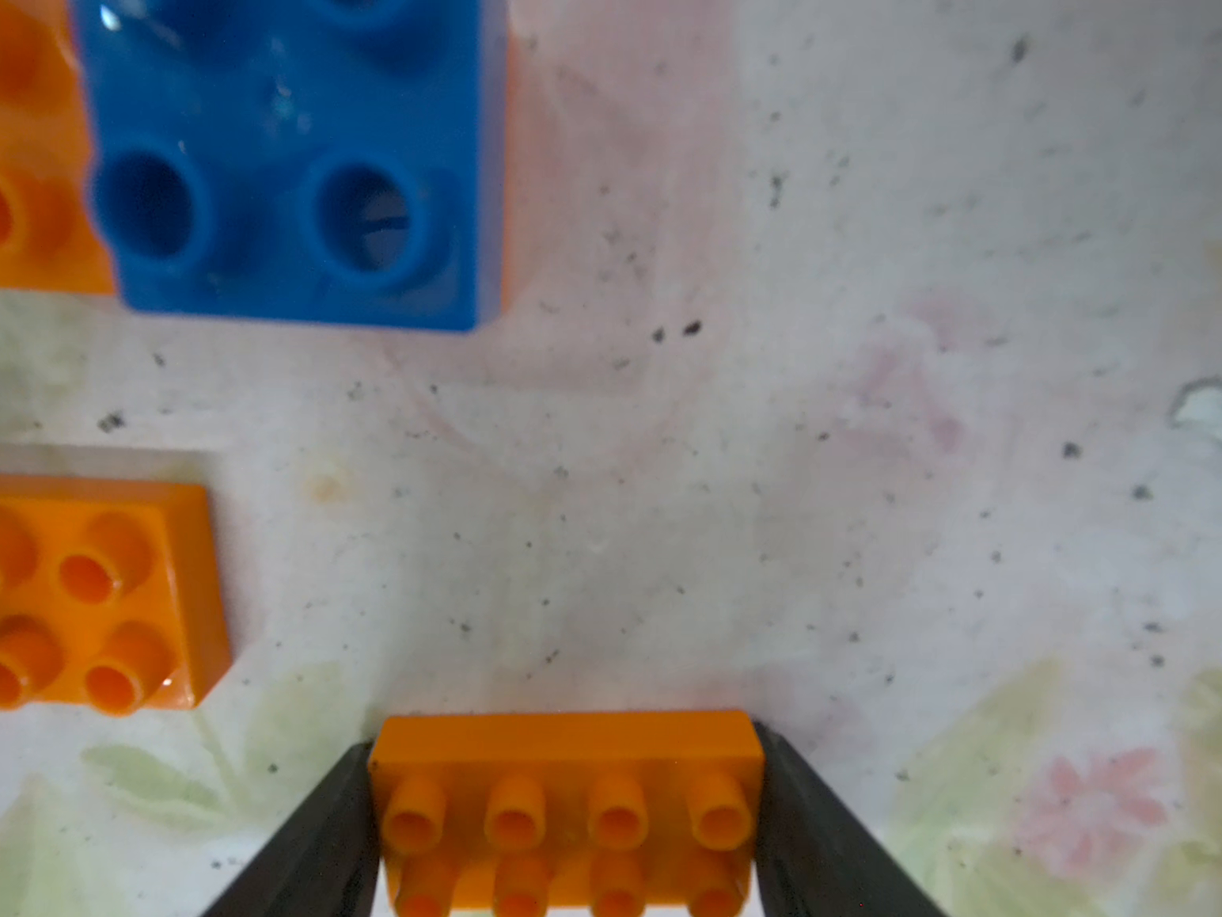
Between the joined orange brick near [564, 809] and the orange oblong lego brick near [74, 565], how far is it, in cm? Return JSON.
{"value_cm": 7.8}
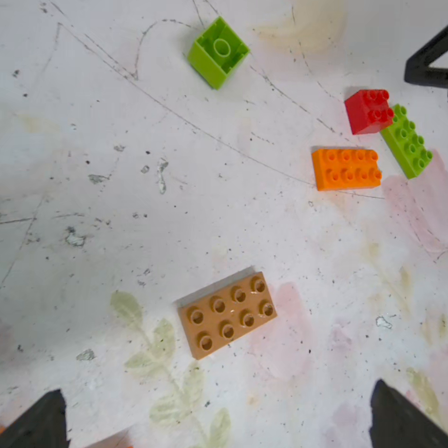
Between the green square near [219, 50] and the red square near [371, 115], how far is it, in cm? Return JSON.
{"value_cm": 14.2}
